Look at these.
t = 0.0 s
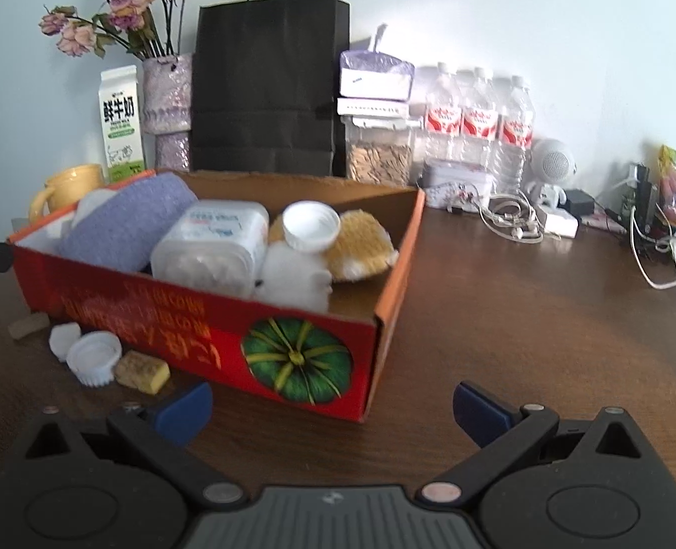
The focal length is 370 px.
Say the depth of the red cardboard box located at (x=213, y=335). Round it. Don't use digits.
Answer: seven inches
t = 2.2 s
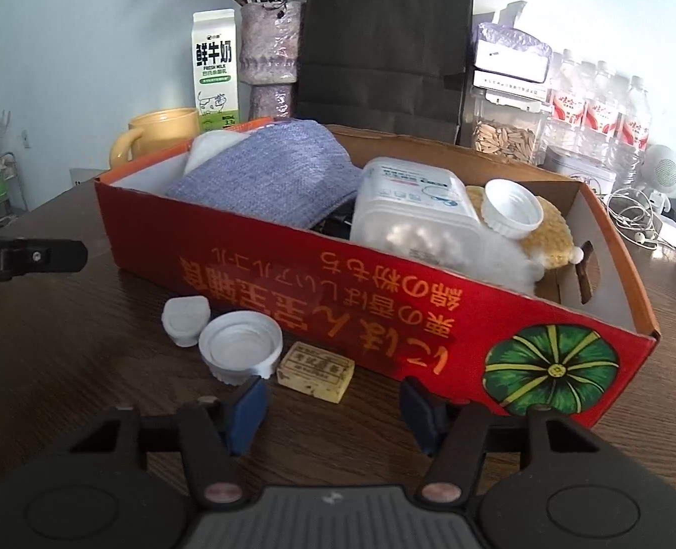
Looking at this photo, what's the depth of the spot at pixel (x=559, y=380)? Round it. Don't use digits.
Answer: five inches
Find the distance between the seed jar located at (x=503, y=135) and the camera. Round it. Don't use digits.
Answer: eighteen inches
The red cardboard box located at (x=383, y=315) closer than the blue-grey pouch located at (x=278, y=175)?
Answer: yes
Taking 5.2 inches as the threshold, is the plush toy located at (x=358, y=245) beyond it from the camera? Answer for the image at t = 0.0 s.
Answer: yes
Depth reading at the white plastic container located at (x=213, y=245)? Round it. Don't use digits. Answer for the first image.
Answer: eight inches
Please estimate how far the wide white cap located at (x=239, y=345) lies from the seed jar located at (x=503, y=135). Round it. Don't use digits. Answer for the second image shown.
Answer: eighteen inches
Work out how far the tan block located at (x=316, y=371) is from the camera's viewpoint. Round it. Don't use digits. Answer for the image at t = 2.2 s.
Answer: seven inches
